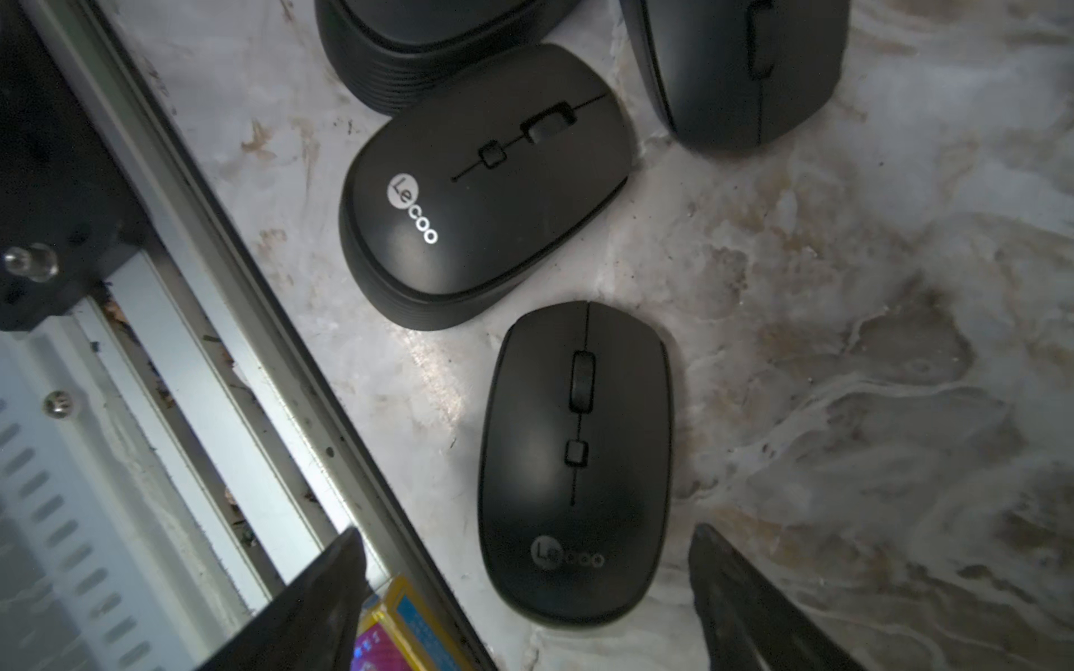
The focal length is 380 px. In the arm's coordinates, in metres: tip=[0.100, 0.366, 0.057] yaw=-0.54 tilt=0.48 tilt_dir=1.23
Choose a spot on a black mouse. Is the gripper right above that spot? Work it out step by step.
Black mouse: at (571, 459)
Going straight down, the gripper lands at: (535, 524)
Offset right in the picture ≈ 0.010 m
Offset up in the picture ≈ 0.016 m
Picture right, in the arm's axes = (cos(yaw), sin(yaw)) = (cos(-0.54), sin(-0.54)) = (0.858, -0.514)
Picture up, in the arm's axes = (-sin(yaw), cos(yaw)) = (0.514, 0.858)
Move = offset right × picture right + offset up × picture up = 0.010 × (0.858, -0.514) + 0.016 × (0.514, 0.858) = (0.017, 0.009) m
Target = tip + move = (0.100, 0.366) + (0.017, 0.009) = (0.117, 0.375) m
Length of the move = √(0.017² + 0.009²) = 0.019 m
Lined up (within 0.02 m)? 0.019 < 0.02, so yes
